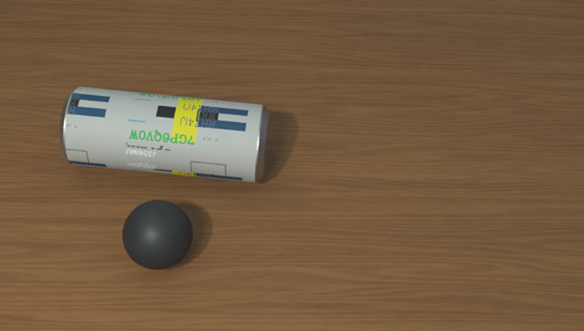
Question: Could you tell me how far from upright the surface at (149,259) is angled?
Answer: 8°

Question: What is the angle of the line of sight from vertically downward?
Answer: 42°

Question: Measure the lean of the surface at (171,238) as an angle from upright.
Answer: 40°

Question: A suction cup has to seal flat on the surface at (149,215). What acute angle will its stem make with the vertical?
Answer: 10°

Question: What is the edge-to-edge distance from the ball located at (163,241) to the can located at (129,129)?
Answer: 32 millimetres

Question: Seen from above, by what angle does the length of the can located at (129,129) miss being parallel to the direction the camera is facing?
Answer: 90°

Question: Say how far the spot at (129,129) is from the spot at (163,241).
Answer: 85 millimetres

